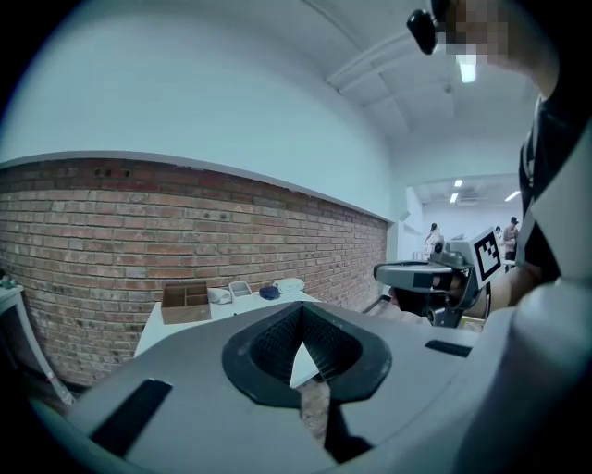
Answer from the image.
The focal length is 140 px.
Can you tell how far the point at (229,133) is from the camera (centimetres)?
55.2 centimetres

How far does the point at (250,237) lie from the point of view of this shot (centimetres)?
78.4 centimetres

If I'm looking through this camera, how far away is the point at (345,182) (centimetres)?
115.2 centimetres

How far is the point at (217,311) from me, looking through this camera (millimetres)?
527 millimetres

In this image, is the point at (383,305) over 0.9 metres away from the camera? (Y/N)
Y

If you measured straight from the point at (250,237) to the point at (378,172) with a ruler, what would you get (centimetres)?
188.9 centimetres

